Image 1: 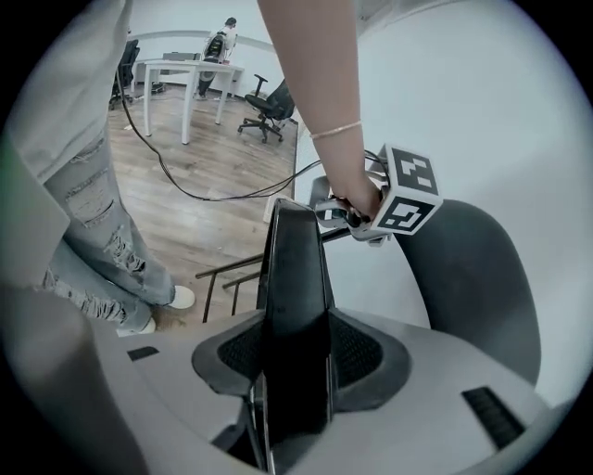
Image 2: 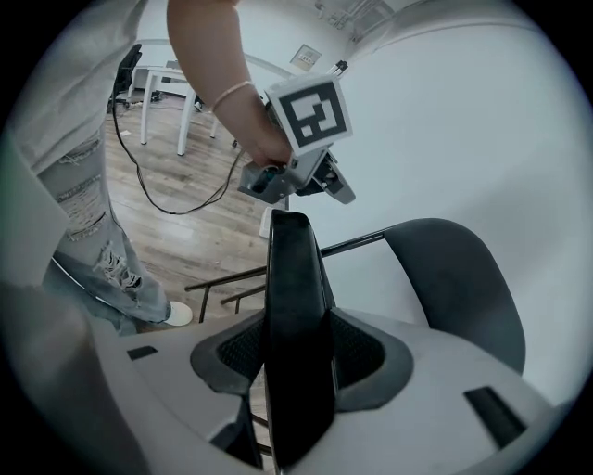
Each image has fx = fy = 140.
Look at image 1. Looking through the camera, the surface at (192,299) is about 0.549 m away.
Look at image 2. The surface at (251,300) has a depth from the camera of 0.699 m.
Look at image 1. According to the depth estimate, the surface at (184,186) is 0.775 m from the camera.
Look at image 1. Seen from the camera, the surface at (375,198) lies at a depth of 0.164 m.
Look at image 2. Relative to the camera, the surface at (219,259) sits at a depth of 0.721 m.
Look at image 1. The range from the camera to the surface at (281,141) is 1.675 m.
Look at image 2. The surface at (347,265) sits 0.473 m from the camera.
